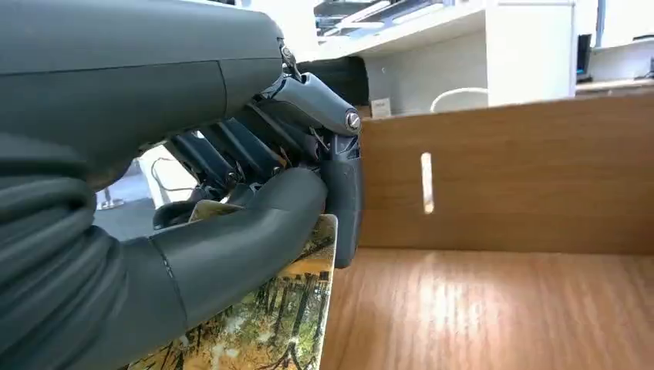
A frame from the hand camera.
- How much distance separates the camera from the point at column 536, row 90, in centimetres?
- 48.1cm
